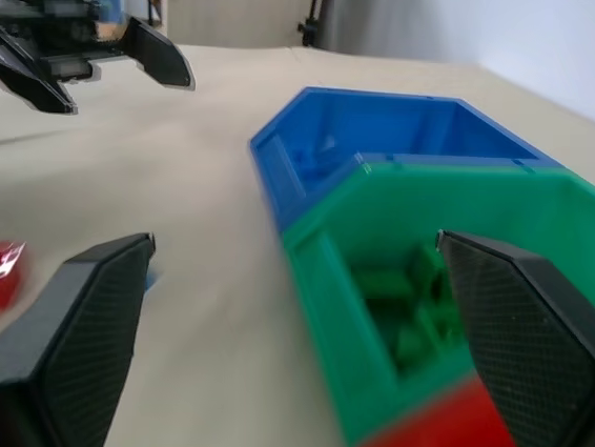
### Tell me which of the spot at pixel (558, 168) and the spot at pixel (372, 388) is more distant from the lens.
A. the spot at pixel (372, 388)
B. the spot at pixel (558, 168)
B.

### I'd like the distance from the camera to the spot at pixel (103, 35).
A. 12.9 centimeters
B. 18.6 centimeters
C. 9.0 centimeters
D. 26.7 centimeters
D.

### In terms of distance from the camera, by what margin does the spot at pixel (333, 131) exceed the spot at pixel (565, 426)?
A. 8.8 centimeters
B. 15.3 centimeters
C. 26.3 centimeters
C.

